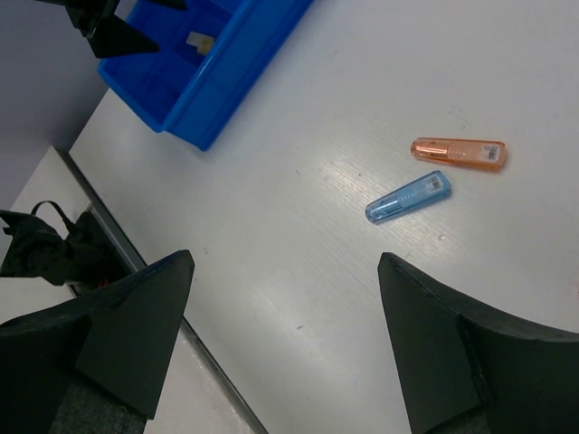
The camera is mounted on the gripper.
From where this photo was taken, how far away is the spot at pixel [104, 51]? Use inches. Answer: 16.8 in
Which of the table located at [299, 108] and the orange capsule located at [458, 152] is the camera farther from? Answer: the table
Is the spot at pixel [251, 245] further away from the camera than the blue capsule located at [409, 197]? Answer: yes
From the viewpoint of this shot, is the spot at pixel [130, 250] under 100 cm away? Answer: yes
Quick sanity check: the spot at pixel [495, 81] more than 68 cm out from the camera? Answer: no
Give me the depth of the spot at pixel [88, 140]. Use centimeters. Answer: 63.9 cm
